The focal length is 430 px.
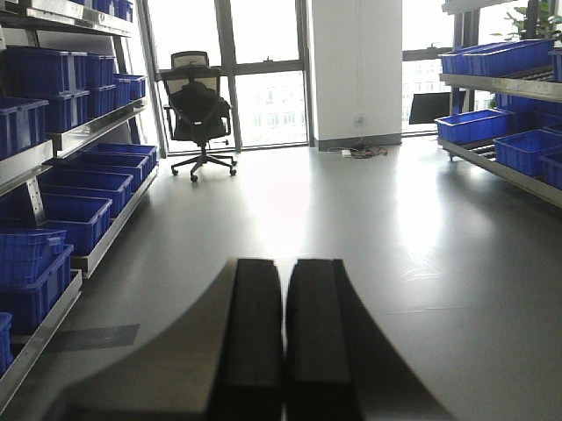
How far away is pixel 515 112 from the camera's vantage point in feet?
10.97

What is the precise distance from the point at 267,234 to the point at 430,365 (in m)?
1.30

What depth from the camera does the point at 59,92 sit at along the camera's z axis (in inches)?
68.34

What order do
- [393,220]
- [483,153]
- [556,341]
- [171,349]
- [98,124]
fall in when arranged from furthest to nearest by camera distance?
1. [483,153]
2. [393,220]
3. [98,124]
4. [556,341]
5. [171,349]

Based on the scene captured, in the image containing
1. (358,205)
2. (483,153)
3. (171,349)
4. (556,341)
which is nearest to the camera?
(171,349)

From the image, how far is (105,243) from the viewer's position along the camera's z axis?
2127 mm

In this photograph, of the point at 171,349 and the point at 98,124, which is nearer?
the point at 171,349

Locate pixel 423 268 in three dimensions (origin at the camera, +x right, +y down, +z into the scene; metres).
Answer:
(0.712, 0.366, 2.035)

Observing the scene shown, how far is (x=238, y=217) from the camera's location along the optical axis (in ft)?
9.47

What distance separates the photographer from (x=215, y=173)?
4037mm

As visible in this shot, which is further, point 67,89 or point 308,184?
point 308,184

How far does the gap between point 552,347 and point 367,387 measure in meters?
1.73

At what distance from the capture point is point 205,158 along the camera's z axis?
13.167 ft

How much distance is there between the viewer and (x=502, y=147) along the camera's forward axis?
8.926ft

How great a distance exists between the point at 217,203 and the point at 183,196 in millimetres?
371

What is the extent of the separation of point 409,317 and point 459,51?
2489 mm

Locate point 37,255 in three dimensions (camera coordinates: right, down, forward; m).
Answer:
(-0.754, 0.210, 1.404)

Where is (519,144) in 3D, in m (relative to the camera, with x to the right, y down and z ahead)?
(1.588, -0.298, 2.794)

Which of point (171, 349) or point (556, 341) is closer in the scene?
point (171, 349)

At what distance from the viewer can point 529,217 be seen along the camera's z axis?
8.136 ft

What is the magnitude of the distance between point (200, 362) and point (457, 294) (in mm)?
1940

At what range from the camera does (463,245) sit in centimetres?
223.5

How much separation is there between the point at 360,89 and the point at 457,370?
11.492ft
